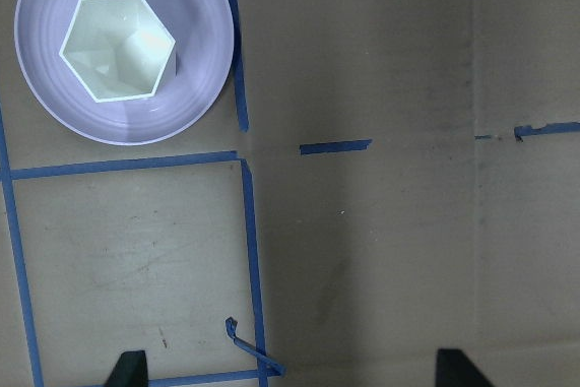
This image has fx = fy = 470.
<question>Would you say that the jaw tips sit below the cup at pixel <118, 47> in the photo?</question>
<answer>yes</answer>
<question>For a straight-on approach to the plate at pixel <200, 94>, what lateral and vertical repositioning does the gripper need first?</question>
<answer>left 68 mm / up 114 mm</answer>
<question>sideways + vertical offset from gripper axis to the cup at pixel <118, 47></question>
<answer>left 146 mm / up 158 mm</answer>
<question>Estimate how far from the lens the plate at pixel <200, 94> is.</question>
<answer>456 mm</answer>
